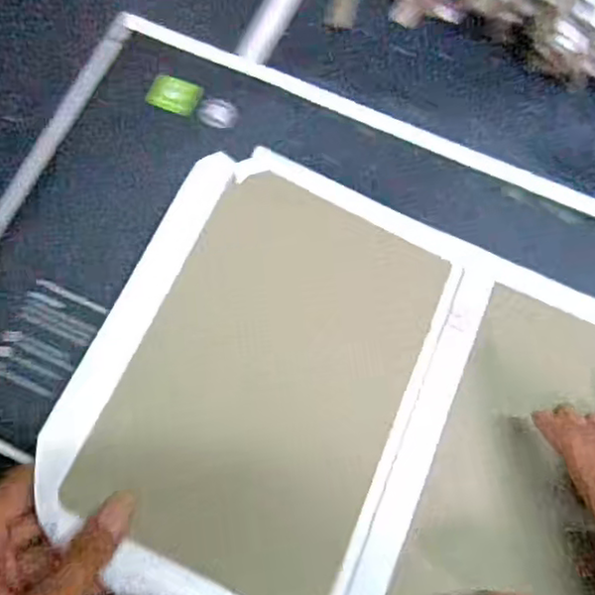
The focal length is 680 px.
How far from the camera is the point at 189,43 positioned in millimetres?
445

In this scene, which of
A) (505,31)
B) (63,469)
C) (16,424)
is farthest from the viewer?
(505,31)

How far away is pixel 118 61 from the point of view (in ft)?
1.440

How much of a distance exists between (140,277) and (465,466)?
8.31 inches

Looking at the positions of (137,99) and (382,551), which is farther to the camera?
(137,99)

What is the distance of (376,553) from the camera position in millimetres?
374

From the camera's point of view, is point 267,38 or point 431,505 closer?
point 431,505

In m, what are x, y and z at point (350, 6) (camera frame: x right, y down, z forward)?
(0.037, -0.203, 0.457)

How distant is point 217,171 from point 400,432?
18.2 centimetres

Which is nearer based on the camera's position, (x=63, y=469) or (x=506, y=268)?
(x=63, y=469)

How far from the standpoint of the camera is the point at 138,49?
1.449ft

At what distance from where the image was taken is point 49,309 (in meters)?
0.399

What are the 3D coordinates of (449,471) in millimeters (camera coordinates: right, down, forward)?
(85, 97, 400)

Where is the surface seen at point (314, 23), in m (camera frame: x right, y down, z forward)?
(0.012, -0.192, 0.458)

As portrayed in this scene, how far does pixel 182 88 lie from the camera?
0.426 m

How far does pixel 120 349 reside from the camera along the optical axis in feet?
1.191

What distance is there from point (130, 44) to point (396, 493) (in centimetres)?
32.8

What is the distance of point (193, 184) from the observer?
1.278 feet

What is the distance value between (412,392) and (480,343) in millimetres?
51

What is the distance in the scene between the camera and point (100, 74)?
437mm

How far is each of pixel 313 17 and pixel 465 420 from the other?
0.284m

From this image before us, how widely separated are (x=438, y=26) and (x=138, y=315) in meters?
0.278

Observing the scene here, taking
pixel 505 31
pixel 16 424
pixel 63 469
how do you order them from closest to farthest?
pixel 63 469 < pixel 16 424 < pixel 505 31
